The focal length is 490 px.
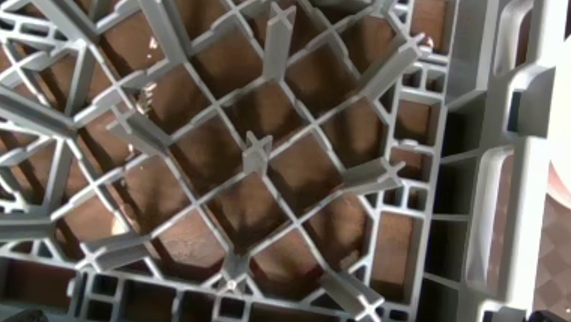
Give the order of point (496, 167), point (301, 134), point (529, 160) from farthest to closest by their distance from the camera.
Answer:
1. point (301, 134)
2. point (496, 167)
3. point (529, 160)

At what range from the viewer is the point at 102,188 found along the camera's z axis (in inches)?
10.49

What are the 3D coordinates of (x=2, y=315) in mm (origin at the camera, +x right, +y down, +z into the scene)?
(-139, 76, 236)

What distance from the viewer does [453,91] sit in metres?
0.268

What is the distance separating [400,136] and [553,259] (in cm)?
11.5

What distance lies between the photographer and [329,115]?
10.48 inches

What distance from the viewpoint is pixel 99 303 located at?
255mm

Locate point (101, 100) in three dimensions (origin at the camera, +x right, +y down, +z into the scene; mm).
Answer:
(-98, -32, 259)

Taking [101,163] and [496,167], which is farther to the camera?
[101,163]

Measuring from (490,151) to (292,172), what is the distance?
10.6cm

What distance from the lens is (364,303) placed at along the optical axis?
0.225 metres

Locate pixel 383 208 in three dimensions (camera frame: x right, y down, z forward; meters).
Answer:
(0.053, 0.026, 0.267)

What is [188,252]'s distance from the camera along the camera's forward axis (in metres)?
0.270

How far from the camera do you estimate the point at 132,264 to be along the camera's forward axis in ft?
0.841

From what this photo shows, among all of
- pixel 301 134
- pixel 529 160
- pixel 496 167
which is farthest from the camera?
pixel 301 134

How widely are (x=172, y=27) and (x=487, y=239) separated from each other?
0.170 metres

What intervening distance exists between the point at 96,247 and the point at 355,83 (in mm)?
164

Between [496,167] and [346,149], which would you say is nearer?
[496,167]

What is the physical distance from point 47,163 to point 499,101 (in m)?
0.234

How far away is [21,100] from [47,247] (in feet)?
0.301

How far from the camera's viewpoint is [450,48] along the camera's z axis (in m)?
0.282

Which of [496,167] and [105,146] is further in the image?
[105,146]

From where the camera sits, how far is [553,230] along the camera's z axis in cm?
28.4
